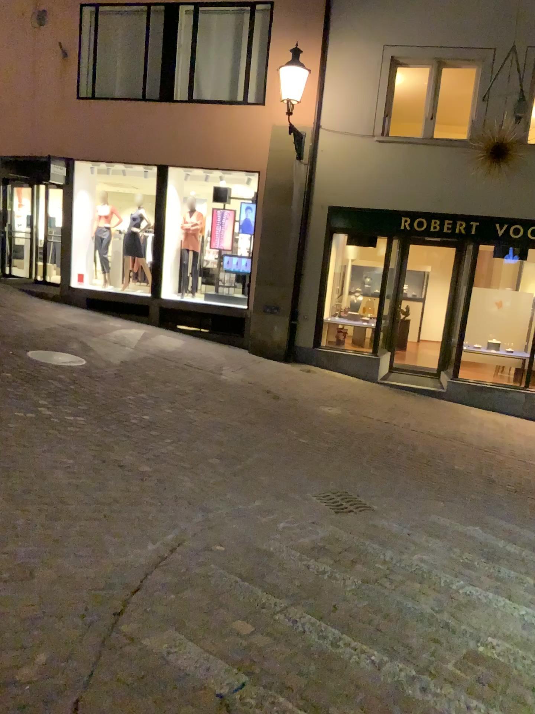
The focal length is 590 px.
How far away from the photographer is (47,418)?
4.97 meters

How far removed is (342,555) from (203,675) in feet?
5.48

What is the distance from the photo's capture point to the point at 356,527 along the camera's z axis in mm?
4230

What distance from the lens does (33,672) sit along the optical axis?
81.1 inches

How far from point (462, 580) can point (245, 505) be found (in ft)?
5.02

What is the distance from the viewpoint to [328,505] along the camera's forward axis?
4.63 metres

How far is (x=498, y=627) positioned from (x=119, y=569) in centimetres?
193

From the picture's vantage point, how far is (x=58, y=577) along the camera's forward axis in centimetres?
272

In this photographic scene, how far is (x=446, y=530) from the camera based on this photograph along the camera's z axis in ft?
14.9

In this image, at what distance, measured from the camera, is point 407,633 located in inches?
109

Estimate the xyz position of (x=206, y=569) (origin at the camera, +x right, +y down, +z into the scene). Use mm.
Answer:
(-314, 1145, 3094)

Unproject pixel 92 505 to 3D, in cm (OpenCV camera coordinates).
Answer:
(-107, 95, 364)

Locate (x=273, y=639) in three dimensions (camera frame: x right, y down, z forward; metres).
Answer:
(0.03, 1.21, 2.49)

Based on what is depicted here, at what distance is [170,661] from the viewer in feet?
7.22

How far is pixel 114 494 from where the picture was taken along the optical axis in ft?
12.8
